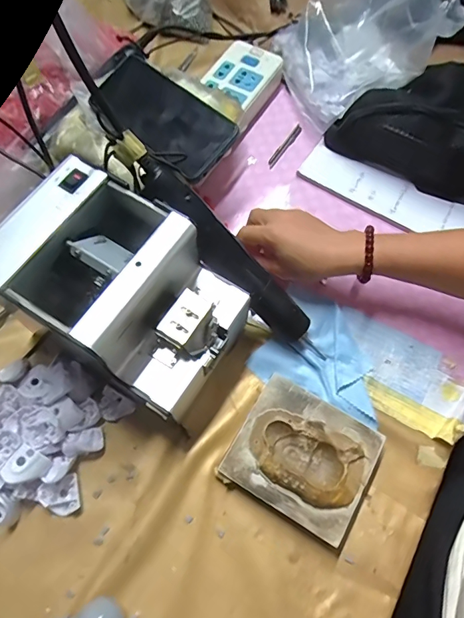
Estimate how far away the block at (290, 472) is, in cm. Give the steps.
Edge pixels: (242, 425), (364, 495)
Real size across the view ~ 12.4 cm
Size in pixels = sqrt((364 - 242)**2 + (495 - 425)**2) = 141 px
Focal length ~ 430 px
Depth = focal length * real size / size in pixels = 430 * 12.4 / 141 = 37.8 cm
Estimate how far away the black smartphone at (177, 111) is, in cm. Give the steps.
Edge pixels: (114, 70), (220, 160)
Real size across the view ~ 15.0 cm
Size in pixels = sqrt((220 - 114)**2 + (160 - 70)**2) = 139 px
Depth = focal length * real size / size in pixels = 430 * 15.0 / 139 = 46.4 cm
